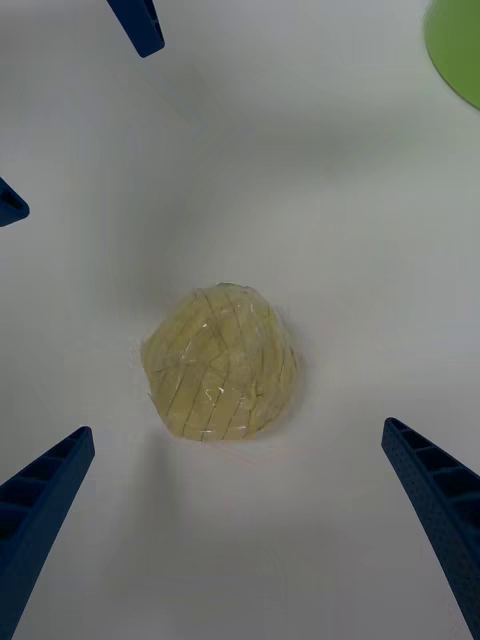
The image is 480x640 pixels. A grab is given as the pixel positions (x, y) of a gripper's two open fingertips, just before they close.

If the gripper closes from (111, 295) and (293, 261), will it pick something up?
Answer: No

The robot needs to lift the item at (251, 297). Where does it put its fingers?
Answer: [[120, 385], [316, 351]]

